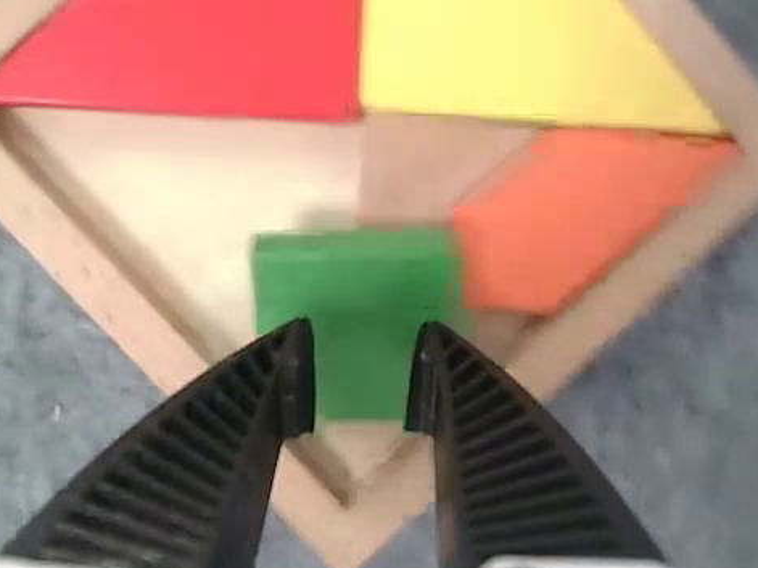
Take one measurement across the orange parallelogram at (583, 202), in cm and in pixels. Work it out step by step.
Real span ≈ 3.0 cm
Opposite edges: (533, 141), (625, 254)
Span in pixels = √((625 - 533)² + (254 - 141)²) = 146 px
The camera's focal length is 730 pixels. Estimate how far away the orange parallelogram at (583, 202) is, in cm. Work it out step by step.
Depth = focal length · real span / span in pixels = 730 · 3.0 / 146 = 15.0 cm
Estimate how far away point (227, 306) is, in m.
0.153
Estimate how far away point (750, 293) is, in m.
0.158
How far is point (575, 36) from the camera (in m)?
0.146
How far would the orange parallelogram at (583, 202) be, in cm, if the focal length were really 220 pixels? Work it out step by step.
Depth = focal length · real span / span in pixels = 220 · 3.0 / 146 = 4.5 cm
